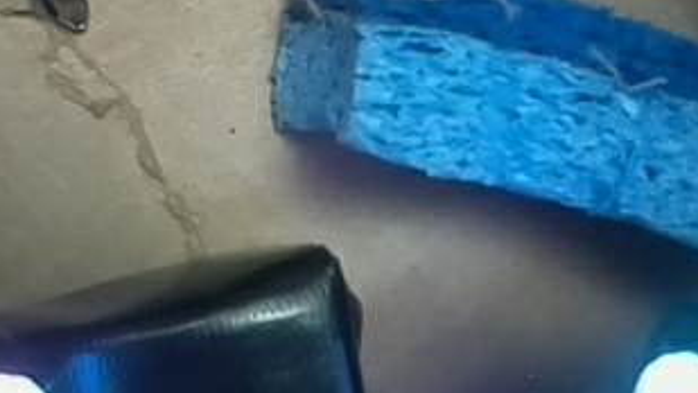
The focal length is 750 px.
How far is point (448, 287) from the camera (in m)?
0.09
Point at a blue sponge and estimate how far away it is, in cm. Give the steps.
Location: (450, 75)
Edge pixels: (565, 203), (621, 19)
Size in the image = √((621 - 565)² + (203 - 19)²) = 192 px
Actual size ≈ 1.8 cm
Distance from the camera = focal length · actual size / size in the image = 750 · 1.8 / 192 = 7.0 cm
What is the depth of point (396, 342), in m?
0.09
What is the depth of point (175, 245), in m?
0.09
